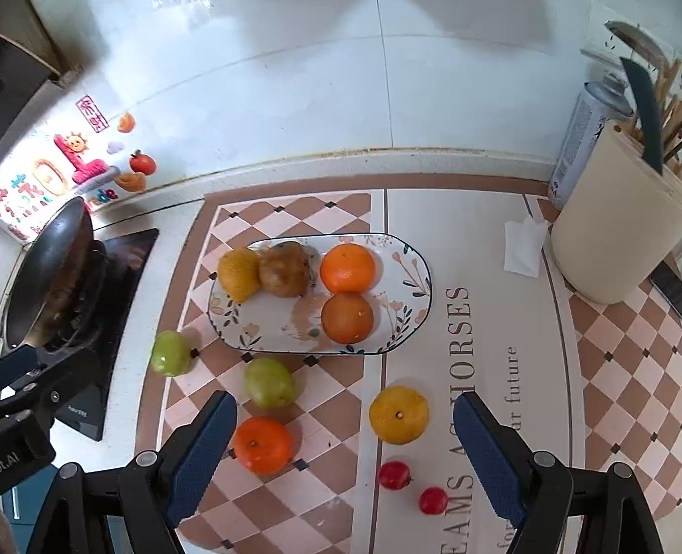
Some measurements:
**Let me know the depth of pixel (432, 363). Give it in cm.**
32 cm

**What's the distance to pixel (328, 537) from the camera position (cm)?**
24 cm

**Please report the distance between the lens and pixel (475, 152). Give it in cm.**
43 cm

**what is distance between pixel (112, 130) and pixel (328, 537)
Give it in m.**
0.67 m

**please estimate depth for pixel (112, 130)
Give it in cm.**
38 cm

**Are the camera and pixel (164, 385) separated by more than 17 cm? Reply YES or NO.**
YES

